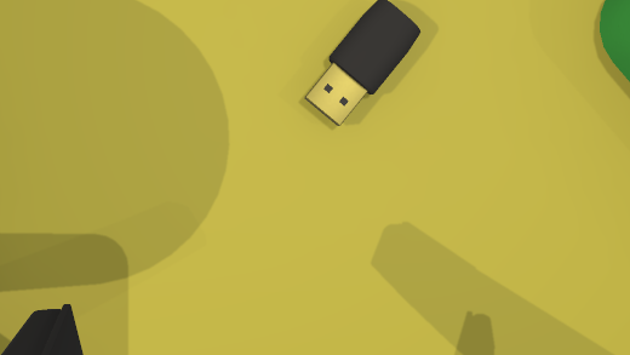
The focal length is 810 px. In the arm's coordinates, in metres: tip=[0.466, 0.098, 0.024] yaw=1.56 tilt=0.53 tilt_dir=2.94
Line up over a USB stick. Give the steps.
USB stick: at (364, 59)
Spot straight below the gripper: (331, 257)
Offset right in the picture ≈ 0.007 m
Offset up in the picture ≈ 0.053 m
Picture right, in the arm's axes = (cos(yaw), sin(yaw)) = (cos(1.56), sin(1.56)) = (0.011, 1.000)
Picture up, in the arm's axes = (-sin(yaw), cos(yaw)) = (-1.000, 0.011)
Move = offset right × picture right + offset up × picture up = 0.007 × (0.011, 1.000) + 0.053 × (-1.000, 0.011) = (-0.053, 0.008) m
Target = tip + move = (0.466, 0.098) + (-0.053, 0.008) = (0.413, 0.106) m
Length of the move = √((-0.053)² + 0.008²) = 0.054 m
Already lined up (within 0.02 m)? 0.054 ≥ 0.02, so no
